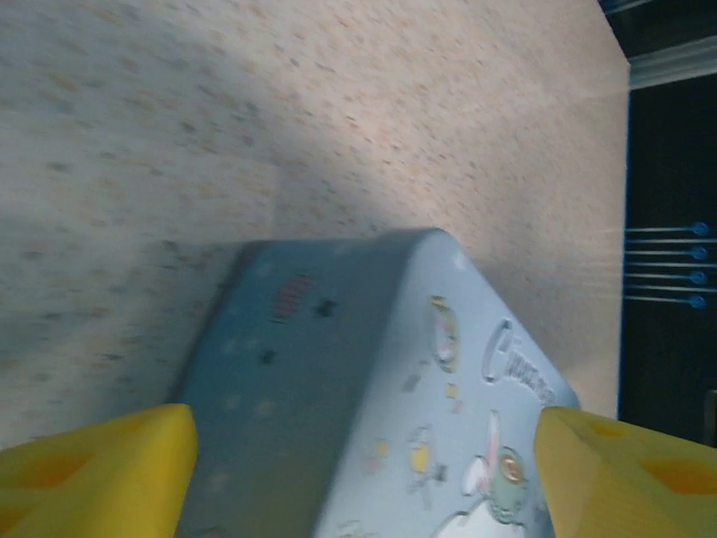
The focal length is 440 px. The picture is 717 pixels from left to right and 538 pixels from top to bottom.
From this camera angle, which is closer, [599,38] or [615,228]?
[599,38]

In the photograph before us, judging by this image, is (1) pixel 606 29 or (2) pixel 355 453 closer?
(2) pixel 355 453

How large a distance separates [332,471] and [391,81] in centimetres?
18.7

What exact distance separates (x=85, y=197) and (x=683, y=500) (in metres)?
0.14

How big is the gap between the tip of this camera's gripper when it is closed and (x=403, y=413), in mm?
13

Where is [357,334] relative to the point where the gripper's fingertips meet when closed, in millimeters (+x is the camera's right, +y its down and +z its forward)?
(-1, -19, 10)

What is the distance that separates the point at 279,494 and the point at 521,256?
305mm

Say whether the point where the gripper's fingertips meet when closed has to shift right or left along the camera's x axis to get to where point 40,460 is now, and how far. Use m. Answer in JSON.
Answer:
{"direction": "left", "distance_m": 0.052}

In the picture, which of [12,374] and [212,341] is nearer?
[12,374]

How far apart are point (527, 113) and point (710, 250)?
49.8 centimetres

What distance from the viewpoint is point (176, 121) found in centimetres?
13.5

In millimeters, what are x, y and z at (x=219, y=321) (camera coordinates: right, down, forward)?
(-46, 17, 145)

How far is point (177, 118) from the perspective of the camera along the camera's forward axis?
13.5 centimetres

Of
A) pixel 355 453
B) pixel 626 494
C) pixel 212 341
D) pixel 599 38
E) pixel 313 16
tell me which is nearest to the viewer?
pixel 626 494

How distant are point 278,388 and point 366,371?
2.7cm

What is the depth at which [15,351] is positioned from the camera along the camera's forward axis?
106 mm

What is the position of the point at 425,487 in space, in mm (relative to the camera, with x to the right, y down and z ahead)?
(17, 55, 109)

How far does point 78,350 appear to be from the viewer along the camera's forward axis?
0.383ft

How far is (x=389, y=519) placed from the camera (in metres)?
0.10

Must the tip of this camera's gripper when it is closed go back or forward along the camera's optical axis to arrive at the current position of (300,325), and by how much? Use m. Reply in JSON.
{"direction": "forward", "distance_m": 0.024}

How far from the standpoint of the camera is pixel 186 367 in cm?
14.0

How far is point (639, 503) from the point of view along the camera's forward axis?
60 mm

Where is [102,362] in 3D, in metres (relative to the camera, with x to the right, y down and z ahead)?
(-0.072, 0.026, 0.121)

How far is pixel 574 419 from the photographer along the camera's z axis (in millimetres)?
81

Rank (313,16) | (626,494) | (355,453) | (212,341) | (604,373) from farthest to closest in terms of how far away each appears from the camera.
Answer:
(604,373), (313,16), (212,341), (355,453), (626,494)

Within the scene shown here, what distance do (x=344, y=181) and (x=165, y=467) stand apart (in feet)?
0.46

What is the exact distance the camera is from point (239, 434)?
10.9 centimetres
